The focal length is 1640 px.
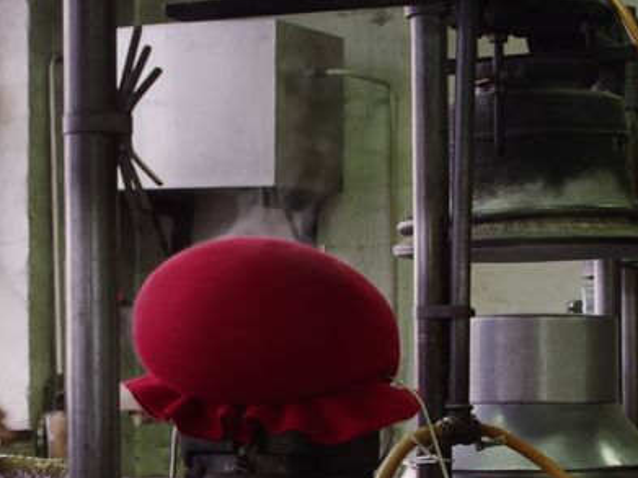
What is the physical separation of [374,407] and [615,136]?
0.94 meters

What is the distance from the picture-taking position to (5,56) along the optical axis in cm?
615

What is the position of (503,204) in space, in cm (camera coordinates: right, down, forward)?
(25, -5, 222)

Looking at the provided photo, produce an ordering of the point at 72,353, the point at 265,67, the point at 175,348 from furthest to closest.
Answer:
the point at 265,67, the point at 175,348, the point at 72,353

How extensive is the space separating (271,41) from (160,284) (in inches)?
182

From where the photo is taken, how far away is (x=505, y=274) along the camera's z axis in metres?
6.11

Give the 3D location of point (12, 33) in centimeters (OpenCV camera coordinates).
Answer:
(-115, -77, 619)

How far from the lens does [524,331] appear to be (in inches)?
94.3

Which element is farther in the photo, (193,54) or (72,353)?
(193,54)

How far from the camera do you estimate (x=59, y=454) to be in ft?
14.1

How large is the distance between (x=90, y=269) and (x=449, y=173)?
1030mm

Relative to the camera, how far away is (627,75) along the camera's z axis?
103 inches

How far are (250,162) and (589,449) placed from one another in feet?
12.2

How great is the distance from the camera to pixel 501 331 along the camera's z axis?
7.88 ft

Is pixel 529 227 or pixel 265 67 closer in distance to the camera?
pixel 529 227

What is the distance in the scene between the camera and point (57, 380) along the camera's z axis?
6.04 meters

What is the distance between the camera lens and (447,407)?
2.08 meters

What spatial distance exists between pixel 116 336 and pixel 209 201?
16.9 ft

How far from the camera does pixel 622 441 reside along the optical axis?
2.38 meters

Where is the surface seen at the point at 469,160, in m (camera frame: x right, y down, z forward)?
(0.20, -0.10, 2.14)

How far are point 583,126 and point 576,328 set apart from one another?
33 cm

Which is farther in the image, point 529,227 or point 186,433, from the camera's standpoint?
point 529,227

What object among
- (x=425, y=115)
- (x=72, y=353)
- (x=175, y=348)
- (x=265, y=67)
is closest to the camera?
(x=72, y=353)
